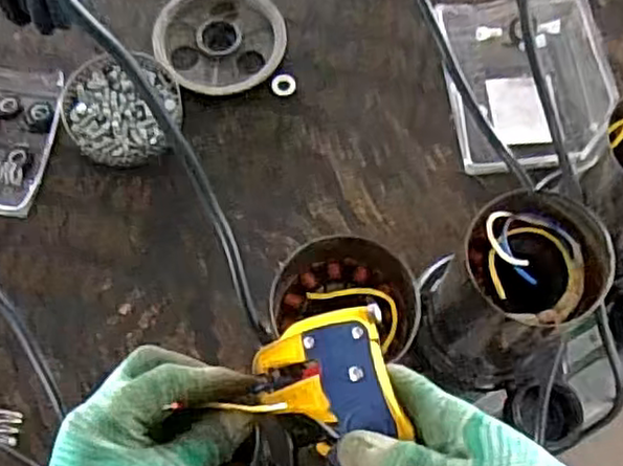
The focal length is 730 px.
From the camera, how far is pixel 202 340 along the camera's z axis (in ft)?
2.002

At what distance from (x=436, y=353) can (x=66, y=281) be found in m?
0.321

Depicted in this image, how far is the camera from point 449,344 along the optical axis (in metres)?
0.578

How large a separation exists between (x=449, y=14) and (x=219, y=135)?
0.807 feet

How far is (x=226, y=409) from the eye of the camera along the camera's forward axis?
14.41 inches

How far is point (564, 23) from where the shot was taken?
721mm

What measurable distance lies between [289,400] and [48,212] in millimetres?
374

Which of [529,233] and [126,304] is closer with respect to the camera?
[529,233]

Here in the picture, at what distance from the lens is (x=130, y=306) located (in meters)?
0.619

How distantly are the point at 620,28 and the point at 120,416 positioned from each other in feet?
2.039

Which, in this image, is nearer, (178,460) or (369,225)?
(178,460)

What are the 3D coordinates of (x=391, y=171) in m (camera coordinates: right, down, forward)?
(0.072, -0.055, 0.673)

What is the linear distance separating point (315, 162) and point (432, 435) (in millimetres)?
375

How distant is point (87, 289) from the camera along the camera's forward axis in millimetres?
625

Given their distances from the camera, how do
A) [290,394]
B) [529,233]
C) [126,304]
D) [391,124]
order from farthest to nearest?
[391,124] > [126,304] > [529,233] > [290,394]

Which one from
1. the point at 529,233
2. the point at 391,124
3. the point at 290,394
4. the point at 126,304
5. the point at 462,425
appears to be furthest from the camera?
the point at 391,124

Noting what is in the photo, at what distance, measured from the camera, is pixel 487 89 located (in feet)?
2.311

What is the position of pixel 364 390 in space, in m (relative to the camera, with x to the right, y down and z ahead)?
(0.026, 0.078, 0.355)

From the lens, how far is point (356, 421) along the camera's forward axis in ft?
1.162

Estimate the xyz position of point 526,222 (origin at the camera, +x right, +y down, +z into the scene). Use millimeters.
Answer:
(142, -6, 492)

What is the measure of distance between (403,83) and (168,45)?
225 millimetres

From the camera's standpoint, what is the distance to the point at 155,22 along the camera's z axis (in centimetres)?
71.8

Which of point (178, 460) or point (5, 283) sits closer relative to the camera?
point (178, 460)
